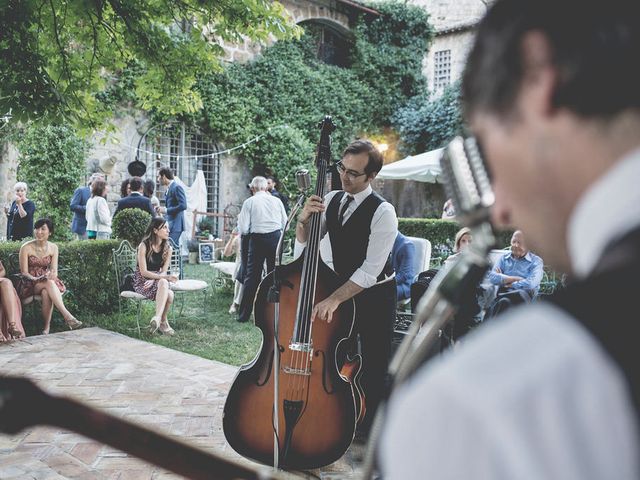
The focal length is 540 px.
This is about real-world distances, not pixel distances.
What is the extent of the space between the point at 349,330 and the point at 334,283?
0.93 feet

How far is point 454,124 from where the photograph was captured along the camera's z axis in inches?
619

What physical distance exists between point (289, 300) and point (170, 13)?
2928mm

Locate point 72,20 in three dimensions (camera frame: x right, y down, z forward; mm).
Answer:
(-1962, -1740, 4281)

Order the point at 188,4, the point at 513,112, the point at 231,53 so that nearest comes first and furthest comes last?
the point at 513,112 < the point at 188,4 < the point at 231,53

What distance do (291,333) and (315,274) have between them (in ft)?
1.18

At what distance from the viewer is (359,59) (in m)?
16.2

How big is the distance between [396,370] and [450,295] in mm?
209

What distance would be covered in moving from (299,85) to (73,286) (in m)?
9.30

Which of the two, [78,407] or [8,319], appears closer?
[78,407]

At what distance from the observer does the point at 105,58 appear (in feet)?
15.9

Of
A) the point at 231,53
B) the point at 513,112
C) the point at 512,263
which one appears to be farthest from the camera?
the point at 231,53

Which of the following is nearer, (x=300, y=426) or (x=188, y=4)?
(x=300, y=426)

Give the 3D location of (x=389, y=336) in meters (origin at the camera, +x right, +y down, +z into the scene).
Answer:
(0.43, 0.60, 3.36)

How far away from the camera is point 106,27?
458cm

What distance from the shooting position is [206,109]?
13023 millimetres

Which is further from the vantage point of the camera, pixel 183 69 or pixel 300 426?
pixel 183 69

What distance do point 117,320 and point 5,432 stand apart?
22.1 ft

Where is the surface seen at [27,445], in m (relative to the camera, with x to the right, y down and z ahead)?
(-1.80, 1.26, 3.32)

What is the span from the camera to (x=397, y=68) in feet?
54.7

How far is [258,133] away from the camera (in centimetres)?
1384

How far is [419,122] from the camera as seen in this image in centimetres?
1642

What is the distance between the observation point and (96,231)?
832cm
